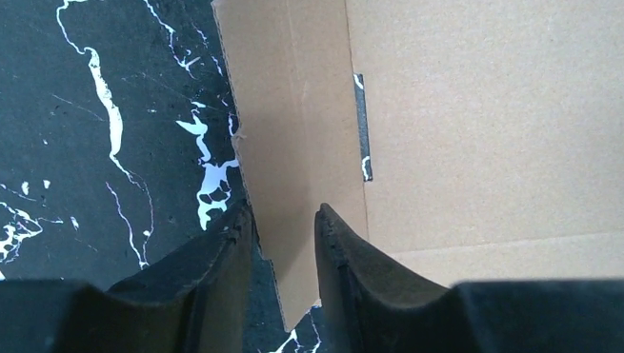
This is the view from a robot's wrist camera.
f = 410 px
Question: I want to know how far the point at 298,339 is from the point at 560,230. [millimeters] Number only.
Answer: 145

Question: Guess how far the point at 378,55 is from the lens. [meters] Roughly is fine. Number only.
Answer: 0.16

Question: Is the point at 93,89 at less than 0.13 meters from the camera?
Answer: No

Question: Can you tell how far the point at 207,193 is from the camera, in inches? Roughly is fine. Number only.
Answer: 8

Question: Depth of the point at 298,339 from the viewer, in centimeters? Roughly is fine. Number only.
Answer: 23

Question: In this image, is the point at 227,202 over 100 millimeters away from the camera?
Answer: Yes

